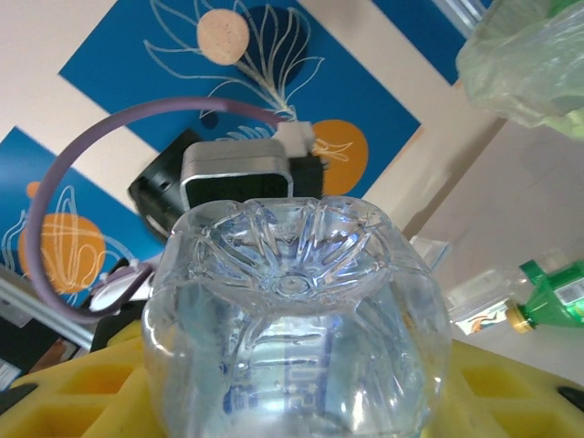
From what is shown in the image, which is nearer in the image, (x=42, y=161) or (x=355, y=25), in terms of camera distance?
(x=42, y=161)

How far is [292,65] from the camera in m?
0.726

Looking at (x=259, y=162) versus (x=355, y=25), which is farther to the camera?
(x=355, y=25)

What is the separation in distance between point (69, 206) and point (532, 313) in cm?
80.0

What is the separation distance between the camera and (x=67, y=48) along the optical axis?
66.4 cm

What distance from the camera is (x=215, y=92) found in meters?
0.710

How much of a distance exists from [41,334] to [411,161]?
0.952 metres

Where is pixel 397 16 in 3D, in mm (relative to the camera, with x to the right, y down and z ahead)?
(226, -426, 749)

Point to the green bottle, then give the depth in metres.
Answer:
(547,292), 0.386 metres

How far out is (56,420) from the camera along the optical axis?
0.198ft

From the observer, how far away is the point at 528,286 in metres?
0.428

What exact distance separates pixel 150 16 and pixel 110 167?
0.298 meters

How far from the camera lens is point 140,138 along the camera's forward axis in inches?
27.87

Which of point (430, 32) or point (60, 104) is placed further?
point (430, 32)

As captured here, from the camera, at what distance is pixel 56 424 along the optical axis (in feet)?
0.200

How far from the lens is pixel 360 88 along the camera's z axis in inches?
29.89

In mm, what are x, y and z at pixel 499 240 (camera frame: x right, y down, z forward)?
(334, 34, 568)

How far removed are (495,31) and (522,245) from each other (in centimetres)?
30.2
